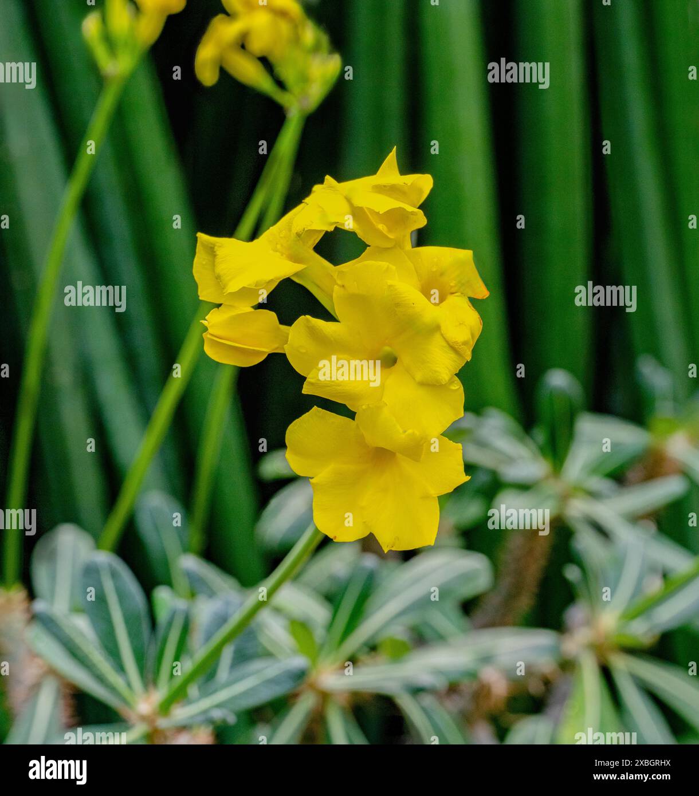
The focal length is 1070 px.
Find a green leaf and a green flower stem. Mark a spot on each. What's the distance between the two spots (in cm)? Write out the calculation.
Green leaf: at (450, 663), depth ≈ 25.0 cm
Green flower stem: at (228, 373), depth ≈ 27.6 cm
Difference in the image plane ≈ 8.7 cm
Depth difference = 27.6 − 25.0 = 2.6 cm
Straight-line distance = √(difference in the image plane² + depth difference²) = √(8.7² + 2.6²) = 9.1 cm
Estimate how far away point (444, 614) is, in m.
0.27
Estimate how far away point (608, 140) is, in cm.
31.2
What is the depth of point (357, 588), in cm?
24.8
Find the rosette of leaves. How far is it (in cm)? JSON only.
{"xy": [379, 643], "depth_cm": 27.0}
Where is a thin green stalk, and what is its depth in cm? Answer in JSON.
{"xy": [181, 383], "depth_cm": 27.7}
